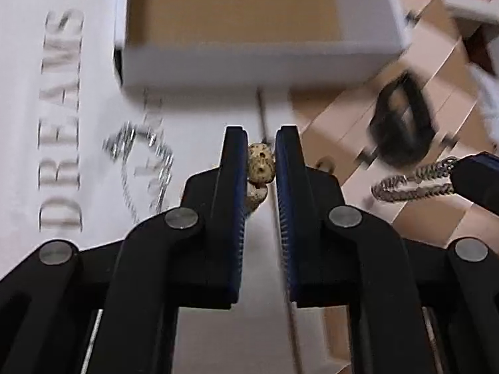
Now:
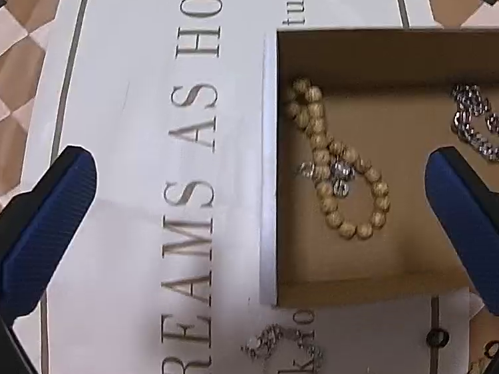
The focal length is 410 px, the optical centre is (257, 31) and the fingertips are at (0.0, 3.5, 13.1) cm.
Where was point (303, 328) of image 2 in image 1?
[153, 130]
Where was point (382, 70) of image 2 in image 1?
out of view
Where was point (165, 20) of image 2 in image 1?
out of view
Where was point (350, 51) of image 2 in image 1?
out of view
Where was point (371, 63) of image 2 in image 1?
out of view
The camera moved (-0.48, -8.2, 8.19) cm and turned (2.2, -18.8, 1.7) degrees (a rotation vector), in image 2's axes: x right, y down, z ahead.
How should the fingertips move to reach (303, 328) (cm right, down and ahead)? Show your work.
Same point in image 1: (153, 130)
Lens distortion: too large to triangulate
Estimated depth ≈ 17.1 cm
Right of the camera ≈ 2.4 cm
Down from the camera ≈ 15.5 cm
Offset = (right, down, depth) − fingertips = (2.4, 15.5, 17.1) − (0.0, 3.5, 13.1) = (2.4, 12.0, 4.0) cm
Is that point where the fingertips would close? no
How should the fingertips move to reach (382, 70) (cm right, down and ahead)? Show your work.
Same point in image 1: out of view, so can't triangulate
Estimated depth ≈ 21.4 cm
Right of the camera ≈ 6.8 cm
Down from the camera ≈ 2.1 cm
Offset = (right, down, depth) − fingertips = (6.8, 2.1, 21.4) − (0.0, 3.5, 13.1) = (6.8, -1.4, 8.3) cm
Is that point where the fingertips would close? no
